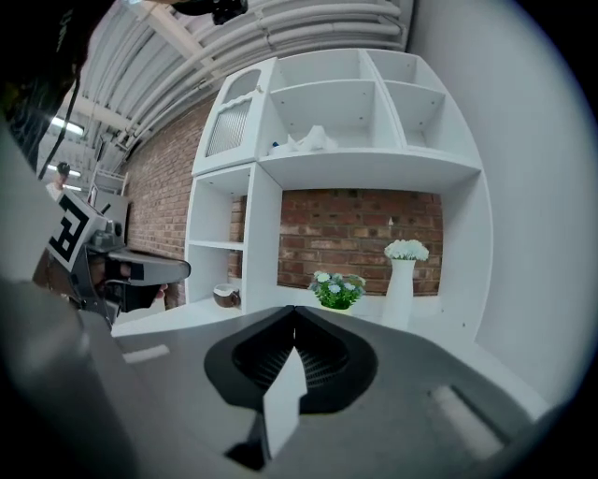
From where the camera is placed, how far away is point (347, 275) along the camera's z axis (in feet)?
1.926

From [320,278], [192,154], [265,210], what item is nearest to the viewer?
[320,278]

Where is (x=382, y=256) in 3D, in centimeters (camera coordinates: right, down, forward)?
(37.0, 9.0, 55.3)

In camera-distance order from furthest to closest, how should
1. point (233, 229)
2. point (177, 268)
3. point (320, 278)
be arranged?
1. point (233, 229)
2. point (320, 278)
3. point (177, 268)

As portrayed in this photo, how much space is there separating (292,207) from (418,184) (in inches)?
20.90

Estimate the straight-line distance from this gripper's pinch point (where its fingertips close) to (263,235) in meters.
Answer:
0.352

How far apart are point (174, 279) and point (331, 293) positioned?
386mm

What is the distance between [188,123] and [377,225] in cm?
189.6

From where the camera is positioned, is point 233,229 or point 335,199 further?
point 233,229

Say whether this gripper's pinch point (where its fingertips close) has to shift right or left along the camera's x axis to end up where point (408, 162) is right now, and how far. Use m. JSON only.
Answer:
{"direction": "right", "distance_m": 0.307}

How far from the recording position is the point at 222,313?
0.412 metres

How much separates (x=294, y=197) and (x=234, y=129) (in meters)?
0.386

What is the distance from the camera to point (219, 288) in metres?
0.476

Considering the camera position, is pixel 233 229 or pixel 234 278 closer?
pixel 234 278

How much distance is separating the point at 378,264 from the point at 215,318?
2.164ft

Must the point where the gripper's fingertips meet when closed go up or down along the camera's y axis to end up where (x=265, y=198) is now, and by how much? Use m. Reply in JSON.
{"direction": "up", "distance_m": 0.175}

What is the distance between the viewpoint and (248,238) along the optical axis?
14.36 inches

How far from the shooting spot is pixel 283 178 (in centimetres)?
48.3

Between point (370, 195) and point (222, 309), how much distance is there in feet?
2.486

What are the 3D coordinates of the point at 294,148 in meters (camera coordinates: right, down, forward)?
(-0.007, -0.259, 0.377)

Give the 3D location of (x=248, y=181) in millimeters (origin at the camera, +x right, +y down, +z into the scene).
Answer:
(-177, -198, 473)

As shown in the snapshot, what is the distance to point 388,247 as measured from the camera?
399 mm

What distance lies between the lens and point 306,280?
0.629 m

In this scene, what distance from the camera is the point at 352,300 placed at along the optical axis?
405 millimetres

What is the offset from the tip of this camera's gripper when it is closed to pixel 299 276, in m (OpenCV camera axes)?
(0.017, 0.134, 0.532)

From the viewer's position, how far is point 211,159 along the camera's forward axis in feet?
1.355

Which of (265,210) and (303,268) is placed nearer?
(265,210)
